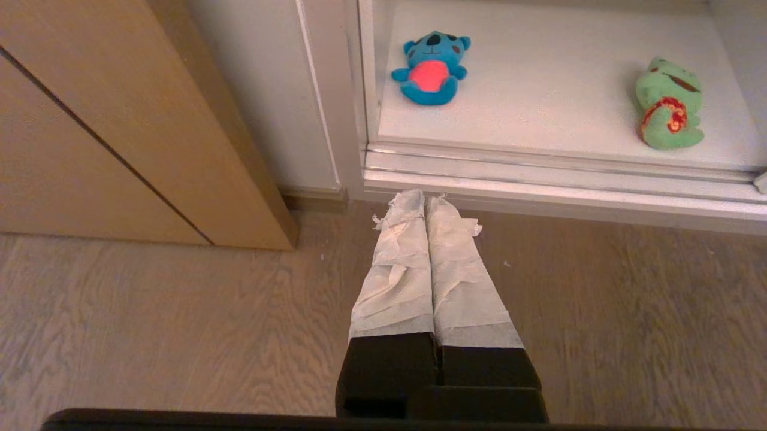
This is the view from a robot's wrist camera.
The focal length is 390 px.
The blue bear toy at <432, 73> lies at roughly 0.740 meters from the camera.
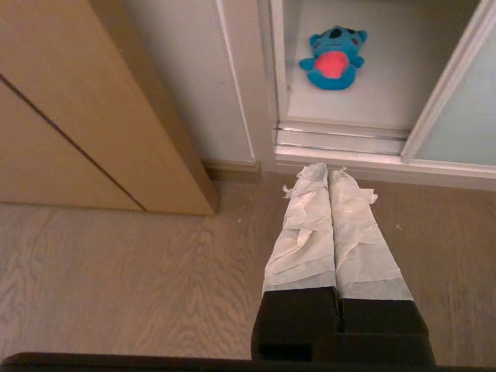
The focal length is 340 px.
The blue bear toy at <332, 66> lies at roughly 0.740 meters from the camera.
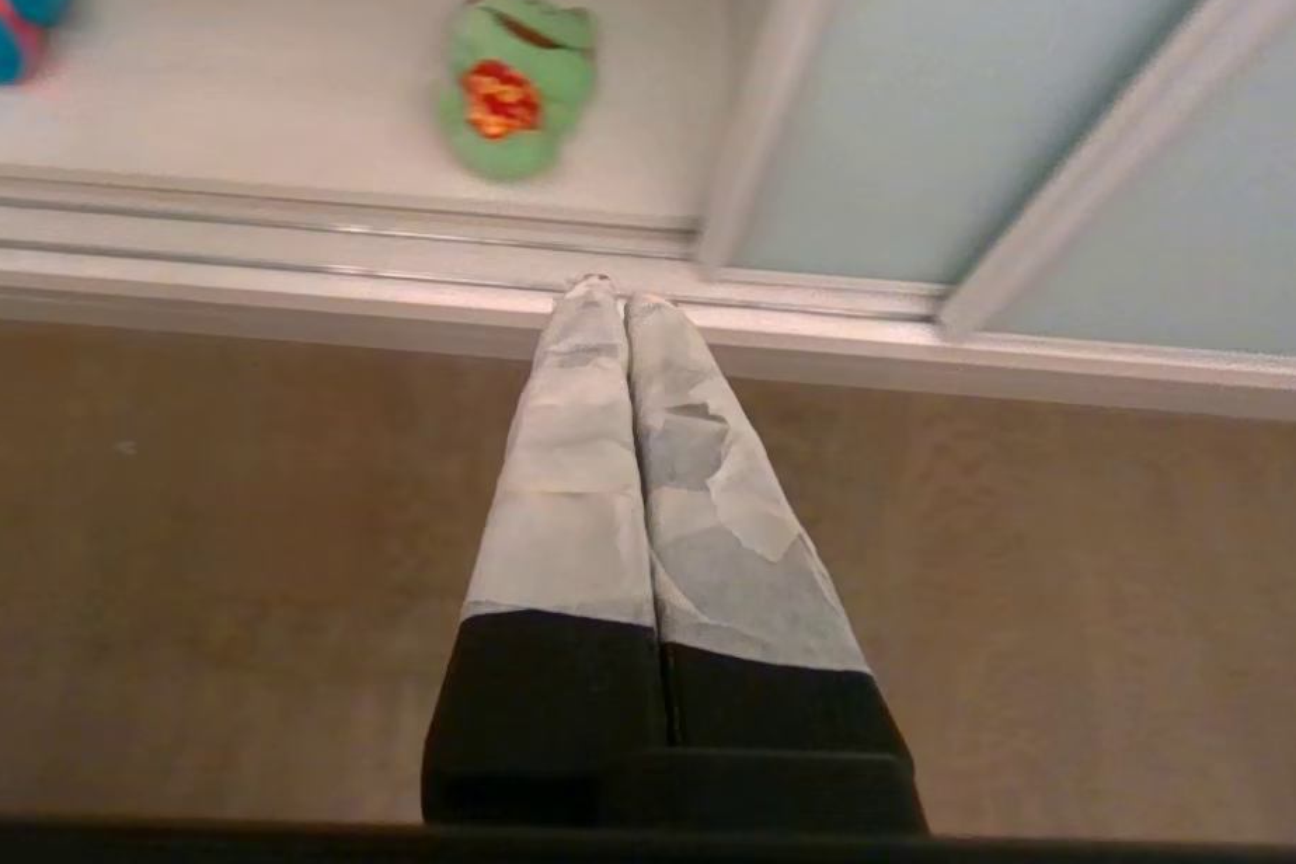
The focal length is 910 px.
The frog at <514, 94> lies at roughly 0.720 meters from the camera.
